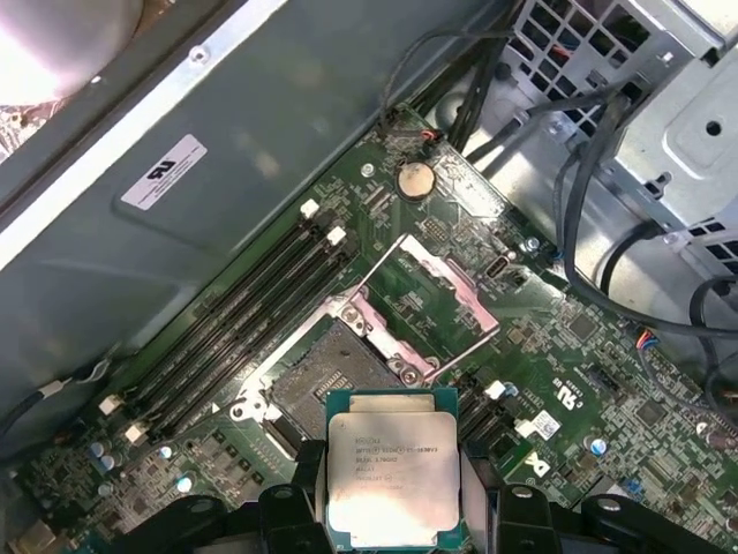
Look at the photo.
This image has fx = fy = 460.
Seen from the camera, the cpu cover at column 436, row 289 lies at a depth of 25.4 centimeters.
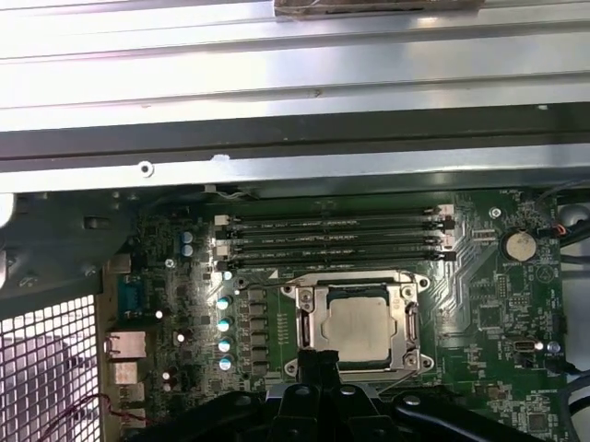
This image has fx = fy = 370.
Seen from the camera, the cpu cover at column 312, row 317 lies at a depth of 24.7 centimeters.
